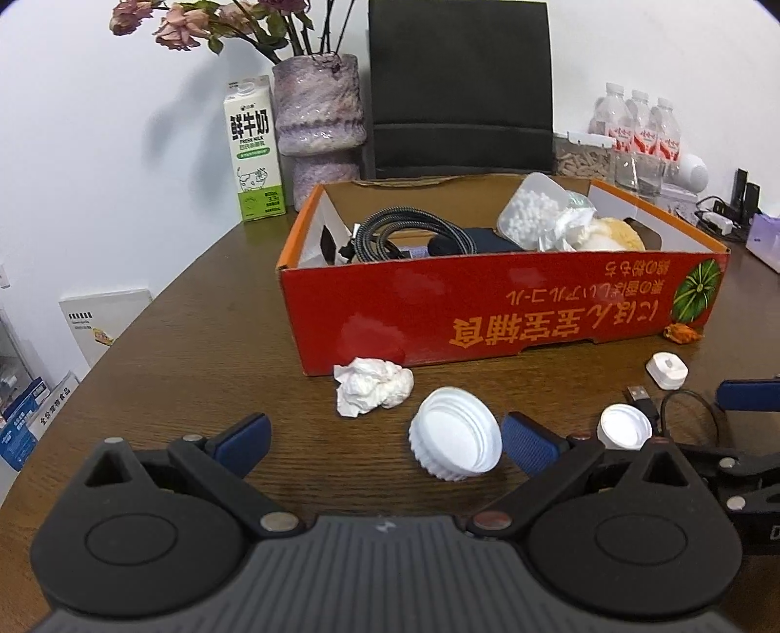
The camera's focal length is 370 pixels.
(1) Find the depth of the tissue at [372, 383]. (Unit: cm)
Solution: ~18.1 cm
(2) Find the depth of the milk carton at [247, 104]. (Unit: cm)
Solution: ~44.2 cm
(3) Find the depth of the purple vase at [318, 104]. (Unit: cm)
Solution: ~41.8 cm
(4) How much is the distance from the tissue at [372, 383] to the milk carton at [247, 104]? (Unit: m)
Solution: ~0.487 m
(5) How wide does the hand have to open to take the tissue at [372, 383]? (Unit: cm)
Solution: ~2.5 cm
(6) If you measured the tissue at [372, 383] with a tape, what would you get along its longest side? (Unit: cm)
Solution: ~4.0 cm
